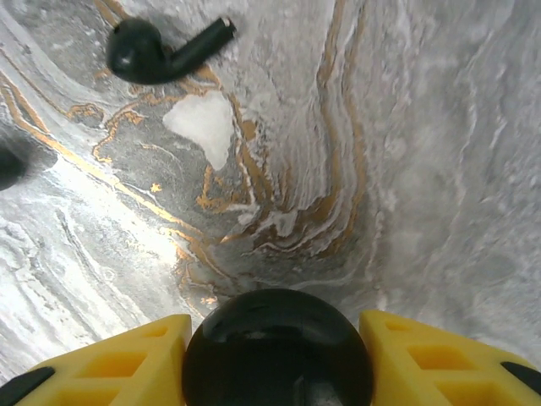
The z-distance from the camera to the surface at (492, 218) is 9.7cm.
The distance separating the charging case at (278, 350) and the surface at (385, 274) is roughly 4.5cm.
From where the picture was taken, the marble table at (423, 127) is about 9.1cm away.
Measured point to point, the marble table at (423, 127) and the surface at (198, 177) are 6.5cm apart.
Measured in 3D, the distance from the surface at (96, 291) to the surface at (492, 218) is 12.7cm.
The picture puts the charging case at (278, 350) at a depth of 7.5cm.
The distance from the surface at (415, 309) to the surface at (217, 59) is 9.7cm.
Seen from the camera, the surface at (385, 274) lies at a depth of 10.3cm.
